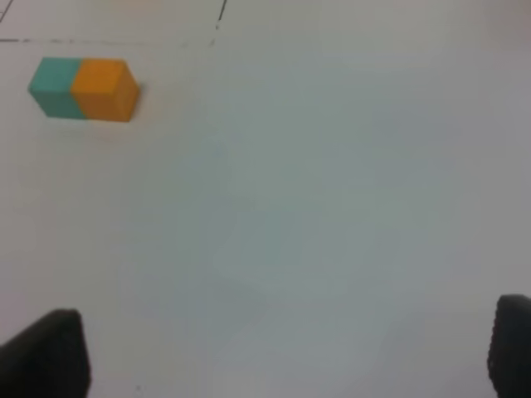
Is the teal cube at <55, 85> right of the gripper or left of it?
Answer:
Going by the photo, left.
Need depth of the teal cube at <55, 85> from the camera. I need it in centimetres.
Answer:
Looks like 42.8 centimetres.
